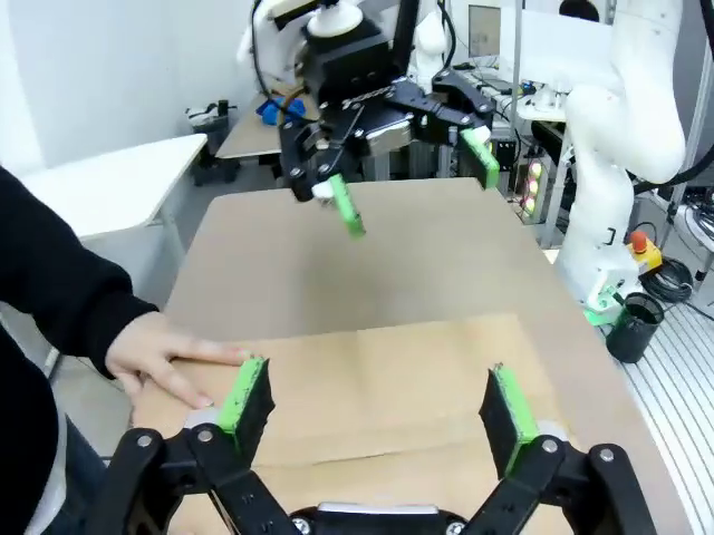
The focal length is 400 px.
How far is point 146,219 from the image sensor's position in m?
0.803

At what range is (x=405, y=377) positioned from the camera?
0.323 metres

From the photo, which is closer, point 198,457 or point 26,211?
point 198,457

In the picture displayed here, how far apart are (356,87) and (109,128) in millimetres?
1996

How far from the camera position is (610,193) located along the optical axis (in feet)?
1.912

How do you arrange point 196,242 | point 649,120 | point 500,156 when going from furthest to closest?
point 500,156 > point 196,242 > point 649,120

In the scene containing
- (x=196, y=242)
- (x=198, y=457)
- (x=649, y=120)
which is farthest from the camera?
(x=196, y=242)

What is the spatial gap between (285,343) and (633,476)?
312mm

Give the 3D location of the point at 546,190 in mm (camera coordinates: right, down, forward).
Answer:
(1092, -483, 2141)

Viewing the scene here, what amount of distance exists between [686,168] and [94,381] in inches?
89.09

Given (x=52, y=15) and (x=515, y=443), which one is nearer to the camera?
(x=515, y=443)

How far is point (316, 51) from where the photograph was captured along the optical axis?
0.826ft

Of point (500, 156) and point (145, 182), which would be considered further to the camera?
point (500, 156)

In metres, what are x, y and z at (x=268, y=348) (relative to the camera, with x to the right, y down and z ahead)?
(-0.080, 0.067, 0.353)

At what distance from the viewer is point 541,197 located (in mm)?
2164

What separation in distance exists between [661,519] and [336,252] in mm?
577

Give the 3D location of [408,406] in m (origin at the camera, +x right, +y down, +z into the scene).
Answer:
(0.040, 0.103, 0.301)

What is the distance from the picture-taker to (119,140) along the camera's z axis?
1.815 m

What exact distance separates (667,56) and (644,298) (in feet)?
1.352

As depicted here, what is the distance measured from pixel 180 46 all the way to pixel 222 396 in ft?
9.959

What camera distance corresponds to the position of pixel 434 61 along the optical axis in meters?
1.484

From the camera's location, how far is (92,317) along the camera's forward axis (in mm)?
328

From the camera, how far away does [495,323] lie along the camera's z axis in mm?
361
